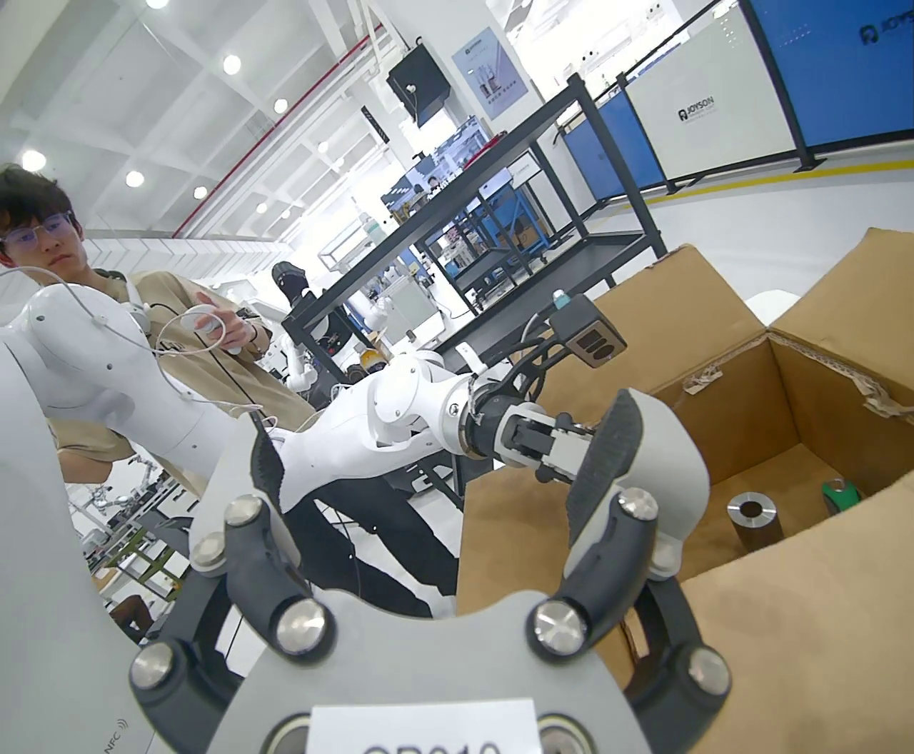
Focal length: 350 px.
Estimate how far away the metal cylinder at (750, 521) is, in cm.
29.6
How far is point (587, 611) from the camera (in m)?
0.06
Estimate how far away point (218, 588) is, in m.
0.07
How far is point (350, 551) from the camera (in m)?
0.89
